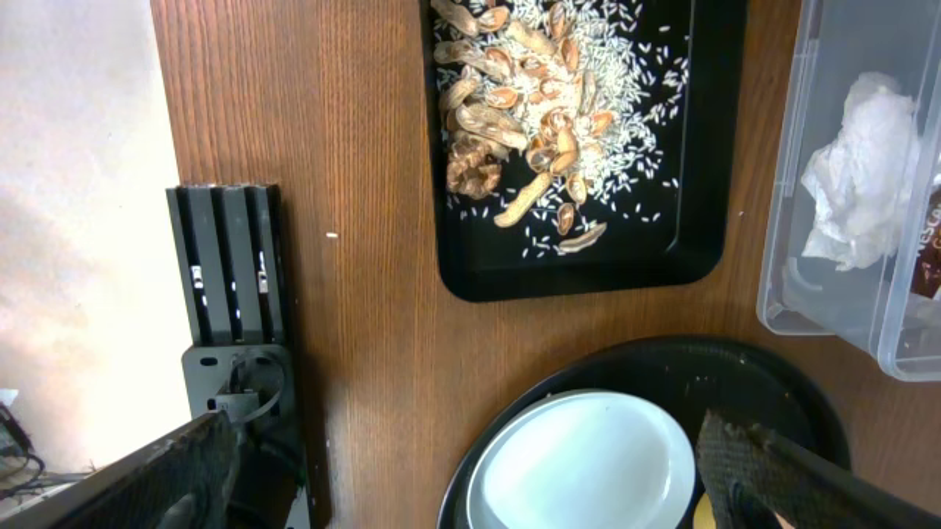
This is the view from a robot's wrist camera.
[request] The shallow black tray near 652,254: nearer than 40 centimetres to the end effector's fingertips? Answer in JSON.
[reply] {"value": true}
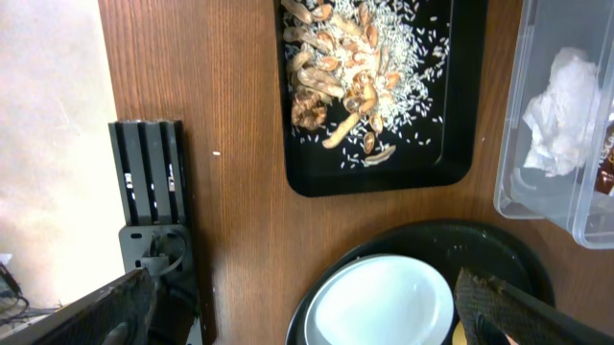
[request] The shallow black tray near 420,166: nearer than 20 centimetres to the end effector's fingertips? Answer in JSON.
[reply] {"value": false}
